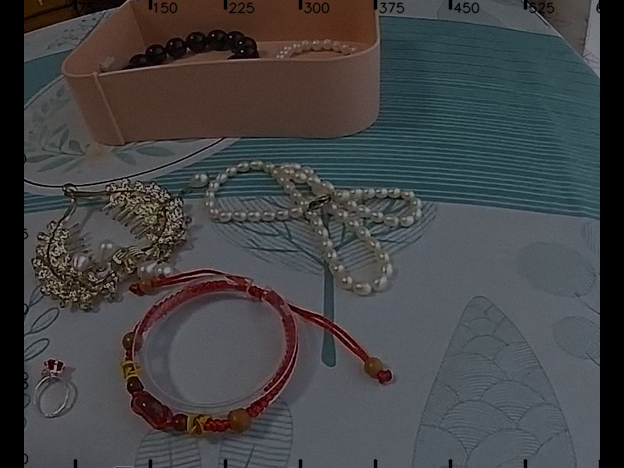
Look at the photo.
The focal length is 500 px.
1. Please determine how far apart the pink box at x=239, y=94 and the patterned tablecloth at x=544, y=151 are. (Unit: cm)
~16.1 centimeters
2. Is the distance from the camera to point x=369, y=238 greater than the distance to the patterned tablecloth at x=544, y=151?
no
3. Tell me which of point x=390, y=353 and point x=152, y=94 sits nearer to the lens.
Point x=390, y=353.
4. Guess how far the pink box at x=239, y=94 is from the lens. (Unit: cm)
The pink box at x=239, y=94 sits about 23.9 centimeters away.
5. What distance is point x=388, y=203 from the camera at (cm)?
It's 21.8 centimeters away.
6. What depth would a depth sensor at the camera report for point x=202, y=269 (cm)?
18.8 centimeters.
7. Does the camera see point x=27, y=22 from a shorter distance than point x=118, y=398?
no
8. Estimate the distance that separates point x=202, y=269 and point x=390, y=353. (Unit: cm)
~7.8 centimeters
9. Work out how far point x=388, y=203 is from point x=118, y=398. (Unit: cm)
Somewhere around 13.8 centimeters.
